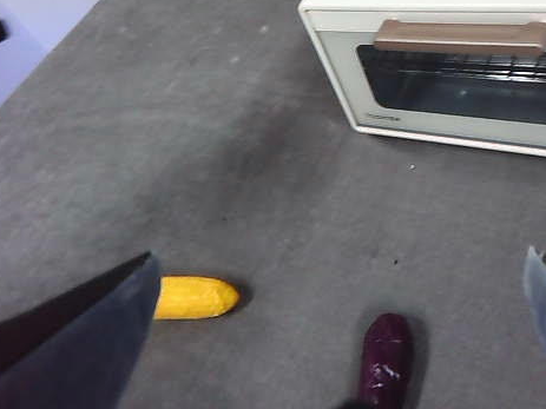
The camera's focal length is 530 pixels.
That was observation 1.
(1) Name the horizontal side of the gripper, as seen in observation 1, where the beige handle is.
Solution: Right.
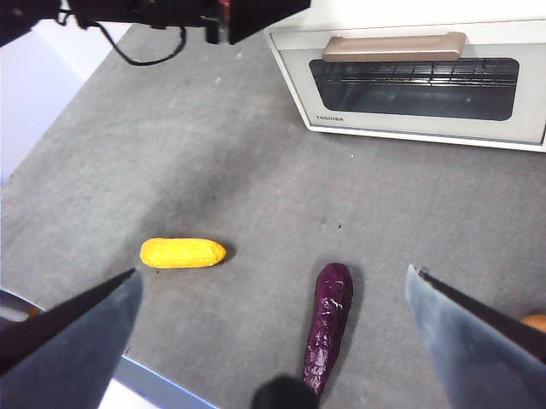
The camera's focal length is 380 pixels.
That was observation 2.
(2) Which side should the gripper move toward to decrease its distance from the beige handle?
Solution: Right.
